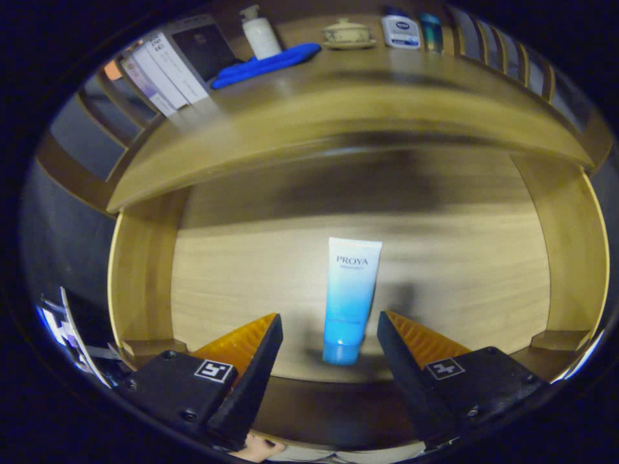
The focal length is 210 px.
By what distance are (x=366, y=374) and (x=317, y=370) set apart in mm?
47

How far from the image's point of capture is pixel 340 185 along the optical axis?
0.704 ft

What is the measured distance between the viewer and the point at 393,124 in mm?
83

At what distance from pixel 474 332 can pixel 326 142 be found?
219 millimetres

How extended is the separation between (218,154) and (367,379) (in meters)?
0.240

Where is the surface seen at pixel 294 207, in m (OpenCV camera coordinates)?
(-0.016, -0.030, 0.221)

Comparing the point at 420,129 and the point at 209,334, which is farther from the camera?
the point at 209,334

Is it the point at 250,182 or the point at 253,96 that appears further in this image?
the point at 250,182

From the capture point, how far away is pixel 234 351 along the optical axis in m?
0.087

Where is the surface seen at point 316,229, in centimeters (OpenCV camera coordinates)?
(0.7, -0.3, 20.6)

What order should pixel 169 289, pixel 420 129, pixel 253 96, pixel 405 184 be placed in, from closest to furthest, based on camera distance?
1. pixel 420 129
2. pixel 253 96
3. pixel 405 184
4. pixel 169 289

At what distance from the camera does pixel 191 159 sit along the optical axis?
117 millimetres

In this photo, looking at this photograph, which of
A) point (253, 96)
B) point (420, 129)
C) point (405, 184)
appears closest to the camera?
point (420, 129)

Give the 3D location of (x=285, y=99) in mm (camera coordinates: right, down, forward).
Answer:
(-21, -109, 118)

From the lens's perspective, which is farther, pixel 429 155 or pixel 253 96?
pixel 429 155

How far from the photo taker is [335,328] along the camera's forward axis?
0.500 feet

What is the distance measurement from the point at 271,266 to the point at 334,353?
0.375 feet

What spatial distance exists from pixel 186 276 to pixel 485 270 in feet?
1.131

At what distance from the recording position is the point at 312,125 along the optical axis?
96mm

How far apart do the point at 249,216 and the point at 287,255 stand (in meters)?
0.073

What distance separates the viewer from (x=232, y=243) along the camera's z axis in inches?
8.97

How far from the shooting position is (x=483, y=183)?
0.546 ft

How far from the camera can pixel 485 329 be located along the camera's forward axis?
0.396 ft
